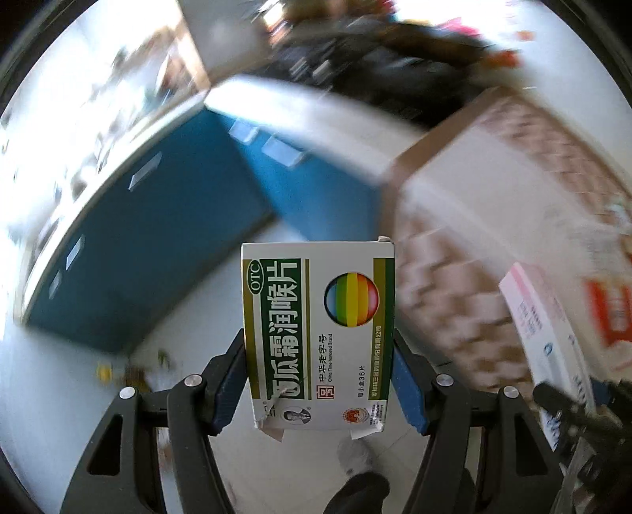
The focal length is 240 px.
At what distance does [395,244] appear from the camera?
1.166 ft

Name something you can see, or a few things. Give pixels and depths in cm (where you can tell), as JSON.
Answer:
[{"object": "toothpaste box", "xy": [549, 336]}, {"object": "blue cabinet", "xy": [157, 237], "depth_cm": 84.4}, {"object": "table", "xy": [493, 178], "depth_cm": 24.5}]

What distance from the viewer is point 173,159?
686 mm

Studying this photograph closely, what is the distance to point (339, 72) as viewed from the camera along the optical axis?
0.44m

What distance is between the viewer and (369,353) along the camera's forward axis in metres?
0.10

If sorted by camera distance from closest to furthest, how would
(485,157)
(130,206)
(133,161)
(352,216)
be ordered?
(485,157), (352,216), (133,161), (130,206)

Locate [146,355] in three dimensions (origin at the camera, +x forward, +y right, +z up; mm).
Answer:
(1081, -1000, -524)

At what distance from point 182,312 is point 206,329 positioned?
0.683ft

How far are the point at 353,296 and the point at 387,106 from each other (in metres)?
0.41

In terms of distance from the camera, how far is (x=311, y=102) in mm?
398

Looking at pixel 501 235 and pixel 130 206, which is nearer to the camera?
pixel 501 235

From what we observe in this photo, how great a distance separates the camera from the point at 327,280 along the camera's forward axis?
3.86 inches

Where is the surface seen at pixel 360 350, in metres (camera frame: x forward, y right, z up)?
(0.097, 0.019, -0.036)

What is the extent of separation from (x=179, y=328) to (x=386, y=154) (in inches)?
49.89

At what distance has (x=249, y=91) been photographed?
500 millimetres

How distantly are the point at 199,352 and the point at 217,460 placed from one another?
55.8cm

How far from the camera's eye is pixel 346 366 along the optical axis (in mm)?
97

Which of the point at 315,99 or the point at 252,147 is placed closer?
the point at 315,99
